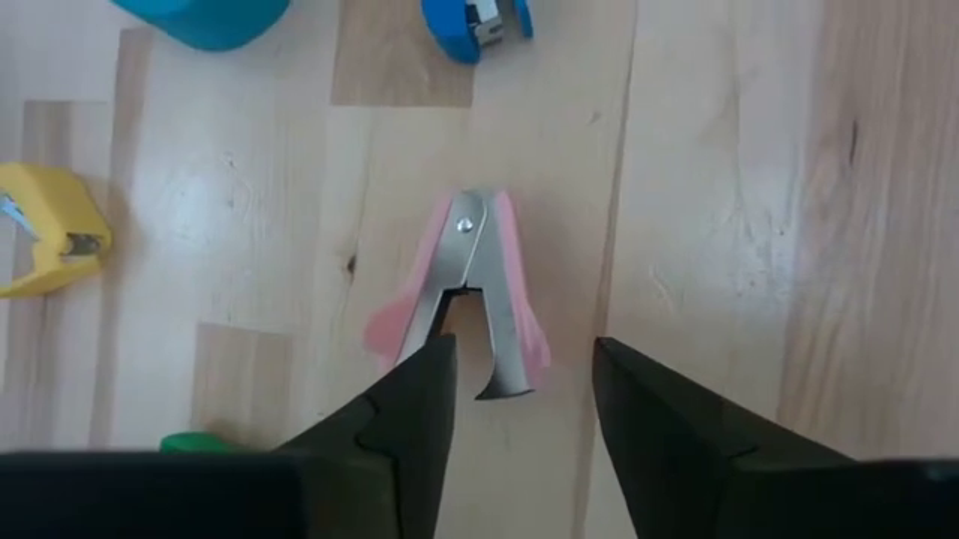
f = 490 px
1. What should the robot do to move the pink staple remover located at (468, 255) to where the small blue stapler located at (465, 21) is? Give the distances along the camera's left/right, up/down and forward/back.
Left 1 mm, up 60 mm, forward 2 mm
2. Along the horizontal axis of the image, is the blue tape roll located at (215, 24) left or right of the small blue stapler located at (465, 21)?
Left
3. The gripper should line up with the blue tape roll located at (215, 24). Does that mean moving down or up in the image?
Up
4. Will the fingertips stop short of the blue tape roll located at (215, 24) if the gripper is pushed forward 29 mm? Yes or no?
Yes
